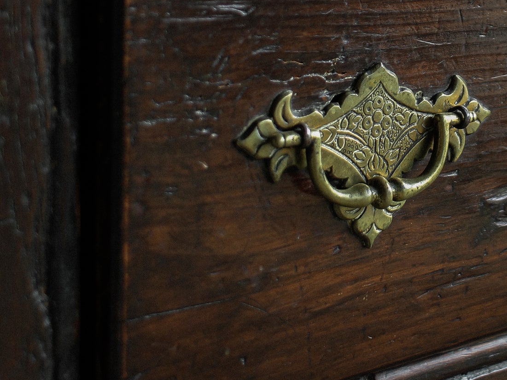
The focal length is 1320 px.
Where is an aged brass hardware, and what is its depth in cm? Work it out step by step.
Pixel: (366, 144)
Edges: (241, 150), (488, 114)
Size in pixels = sqrt((488 - 241)**2 + (150 - 114)**2) = 250 px
Physical size ~ 8.4 cm
Depth = focal length * physical size / size in pixels = 1320 * 8.4 / 250 = 44.4 cm
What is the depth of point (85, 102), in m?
0.407
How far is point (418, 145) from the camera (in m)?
0.455
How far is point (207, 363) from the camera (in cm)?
42.8
